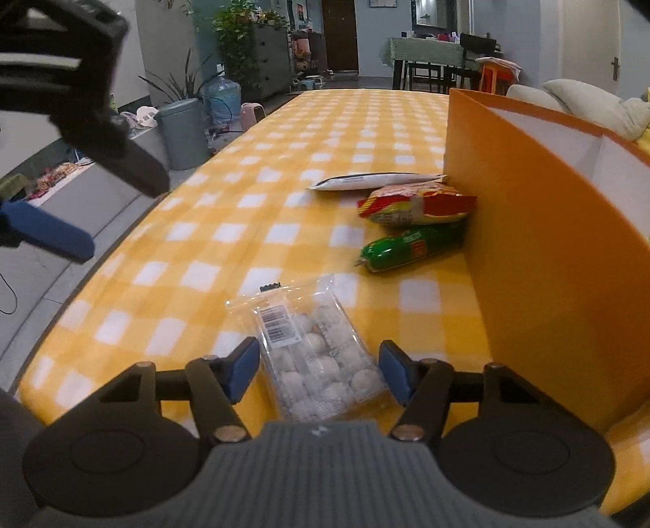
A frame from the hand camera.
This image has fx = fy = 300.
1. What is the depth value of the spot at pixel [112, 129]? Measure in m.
About 0.072 m from the camera.
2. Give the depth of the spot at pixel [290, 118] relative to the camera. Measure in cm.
Its depth is about 60.3 cm.
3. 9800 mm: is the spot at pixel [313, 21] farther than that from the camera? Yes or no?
no
